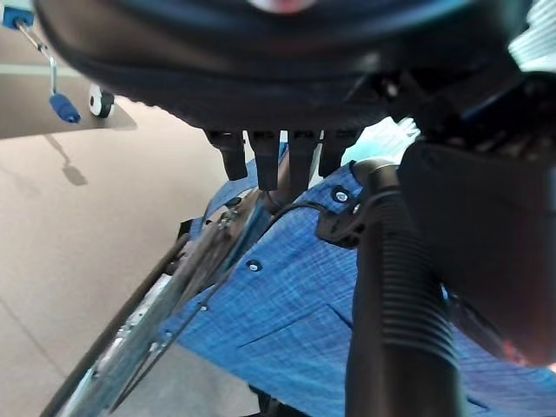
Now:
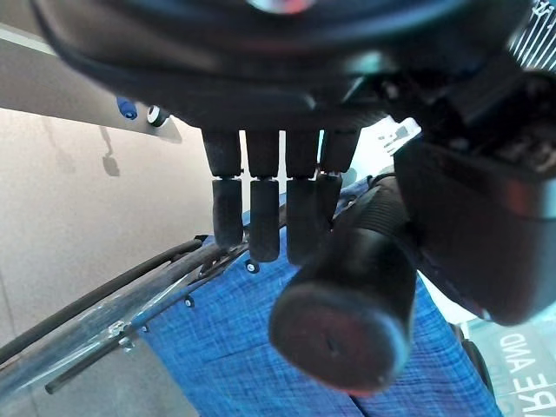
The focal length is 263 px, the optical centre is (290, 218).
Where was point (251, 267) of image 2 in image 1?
[253, 266]
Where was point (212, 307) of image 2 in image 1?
[228, 306]
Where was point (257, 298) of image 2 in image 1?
[267, 291]
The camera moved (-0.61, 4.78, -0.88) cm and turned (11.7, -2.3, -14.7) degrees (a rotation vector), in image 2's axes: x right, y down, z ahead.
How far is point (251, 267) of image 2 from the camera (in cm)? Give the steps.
Same point in image 1: (253, 266)
Lens distortion: small
Without the rotation = (253, 266) rotated by (-11.7, 2.3, 14.7) degrees = (243, 313)
Parallax in y = 313 - 267 = 46 px
Pixels from centre = 313 - 218 = 95 px
Depth = (focal length * move down - pixels from centre * move ahead) / parallax = (263 * 4.78 - 95 * (-0.88)) / 46 = (1257.14 - (-83.6)) / 46 = 1340.74 / 46 = 29.1 cm
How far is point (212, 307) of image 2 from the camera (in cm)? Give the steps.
Same point in image 1: (228, 306)
Lens distortion: small
Without the rotation = (228, 306) rotated by (-11.7, 2.3, 14.7) degrees = (205, 349)
Parallax in y = 349 - 307 = 42 px
Pixels from centre = 349 - 218 = 131 px
Depth = (focal length * move down - pixels from centre * move ahead) / parallax = (263 * 4.78 - 131 * (-0.88)) / 42 = (1257.14 - (-115.28)) / 42 = 1372.42 / 42 = 32.7 cm
